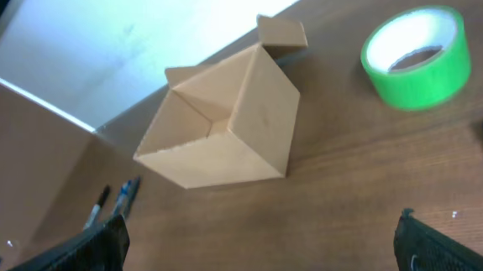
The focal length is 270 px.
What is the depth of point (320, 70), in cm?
39.5
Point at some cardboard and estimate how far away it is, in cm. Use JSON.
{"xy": [218, 136], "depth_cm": 27.4}
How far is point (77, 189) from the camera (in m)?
0.778
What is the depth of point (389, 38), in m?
0.294
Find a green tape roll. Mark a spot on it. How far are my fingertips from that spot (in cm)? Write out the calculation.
Where the fingertips would meet: at (261, 228), depth ≈ 9.5 cm
Green tape roll: at (424, 29), depth ≈ 28.0 cm
Forward = object depth − fingertip depth = 28.0 − 9.5 = 18.5 cm
Right of the fingertips ≈ 16.8 cm
Down from the fingertips ≈ -13.7 cm
Distance = √(forward² + right² + down²) = √(18.5² + 16.8² + (-13.7)²) = 28.5 cm
